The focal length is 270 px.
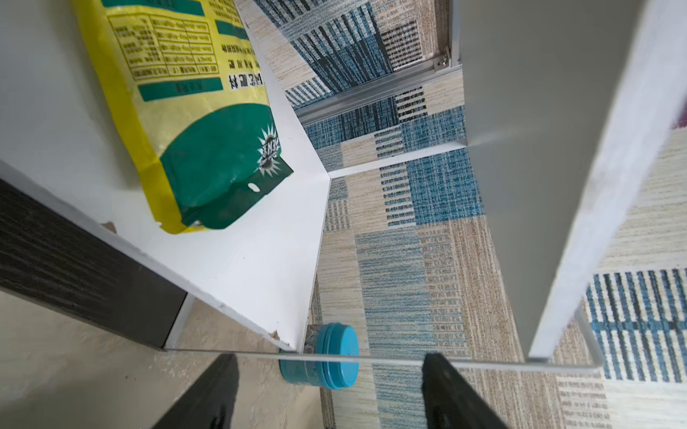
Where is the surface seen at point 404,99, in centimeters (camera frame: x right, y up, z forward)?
(13.7, 24.6, 62.6)

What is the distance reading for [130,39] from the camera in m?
0.104

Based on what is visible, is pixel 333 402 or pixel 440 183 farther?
pixel 333 402

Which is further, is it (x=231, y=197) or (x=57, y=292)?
(x=57, y=292)

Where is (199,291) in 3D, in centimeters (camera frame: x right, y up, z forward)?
(-7.8, -3.9, 14.5)

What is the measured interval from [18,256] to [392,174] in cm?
58.2

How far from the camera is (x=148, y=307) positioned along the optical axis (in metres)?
0.275

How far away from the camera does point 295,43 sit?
0.483 m

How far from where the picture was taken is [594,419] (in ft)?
1.563

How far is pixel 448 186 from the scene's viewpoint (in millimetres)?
589

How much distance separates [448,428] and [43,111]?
6.65 inches

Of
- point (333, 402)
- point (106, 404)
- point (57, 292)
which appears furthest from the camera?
point (333, 402)

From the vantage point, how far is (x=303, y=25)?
44.8 centimetres

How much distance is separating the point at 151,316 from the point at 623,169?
0.355 metres

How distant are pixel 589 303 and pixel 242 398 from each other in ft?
1.912

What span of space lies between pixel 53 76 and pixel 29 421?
246 millimetres

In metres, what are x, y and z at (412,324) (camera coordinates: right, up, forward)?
(0.147, -0.222, 0.594)

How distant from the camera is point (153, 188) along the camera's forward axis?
0.116 metres

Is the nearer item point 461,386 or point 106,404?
point 461,386

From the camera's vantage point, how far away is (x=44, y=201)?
0.095 m

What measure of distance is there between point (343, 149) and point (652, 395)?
0.685 meters

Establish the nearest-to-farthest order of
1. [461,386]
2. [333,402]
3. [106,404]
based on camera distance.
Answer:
[461,386] → [106,404] → [333,402]

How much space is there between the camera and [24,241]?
0.648 ft
